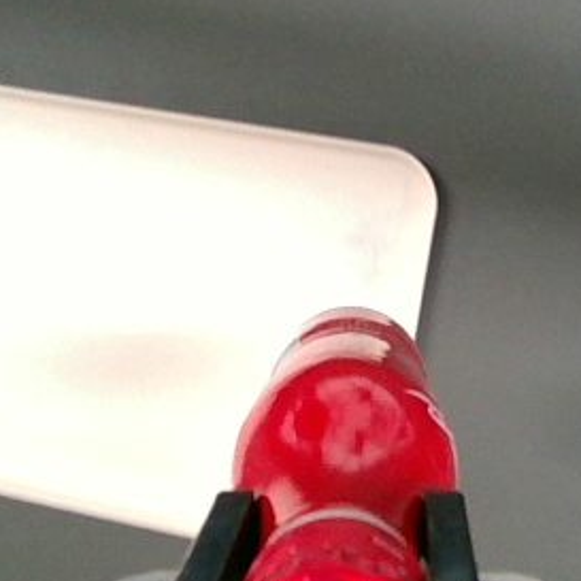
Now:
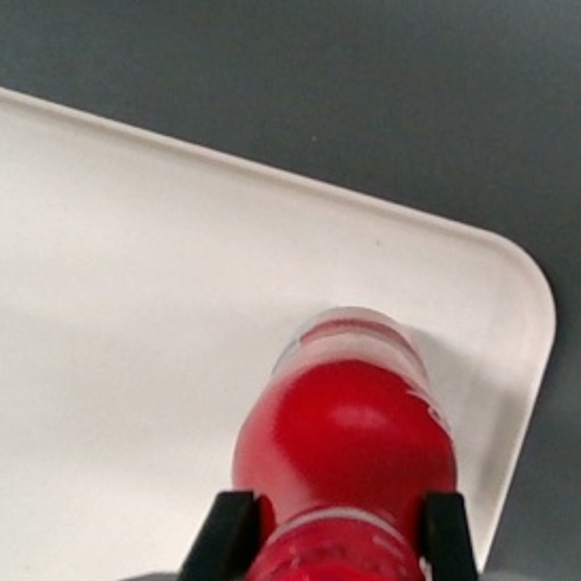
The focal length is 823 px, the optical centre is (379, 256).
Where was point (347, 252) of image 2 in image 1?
[314, 173]
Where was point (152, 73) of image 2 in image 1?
[181, 79]
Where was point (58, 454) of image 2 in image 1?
[155, 319]
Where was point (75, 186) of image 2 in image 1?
[144, 155]
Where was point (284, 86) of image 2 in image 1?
[262, 76]
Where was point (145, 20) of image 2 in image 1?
[173, 47]
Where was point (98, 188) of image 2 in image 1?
[159, 154]
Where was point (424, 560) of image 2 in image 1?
on the gripper
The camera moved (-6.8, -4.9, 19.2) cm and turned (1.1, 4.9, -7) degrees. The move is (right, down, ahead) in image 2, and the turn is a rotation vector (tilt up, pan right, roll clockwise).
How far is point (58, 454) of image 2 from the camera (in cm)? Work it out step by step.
In image 1: (155, 319)
Lens distortion: small
Without the rotation = (155, 319) rotated by (-1.1, -4.9, 7) degrees = (70, 304)
Parallax in y = 304 − 454 = -150 px
Pixels from centre = 304 − 256 = 48 px
Depth = (focal length × move down − pixels from centre × move ahead) ÷ parallax = (823 × (-4.9) − 48 × 19.2) ÷ (-150) = (-4032.7 − 921.6) ÷ (-150) = -4954.3 ÷ (-150) = 33.0 cm
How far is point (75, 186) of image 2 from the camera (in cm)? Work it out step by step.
In image 1: (144, 155)
Lens distortion: small
Without the rotation = (144, 155) rotated by (-1.1, -4.9, 7) degrees = (80, 135)
Parallax in y = 135 − 186 = -51 px
Pixels from centre = 135 − 256 = -121 px
Depth = (focal length × move down − pixels from centre × move ahead) ÷ parallax = (823 × (-4.9) − (-121) × 19.2) ÷ (-51) = (-4032.7 − (-2323.2)) ÷ (-51) = -1709.5 ÷ (-51) = 33.5 cm
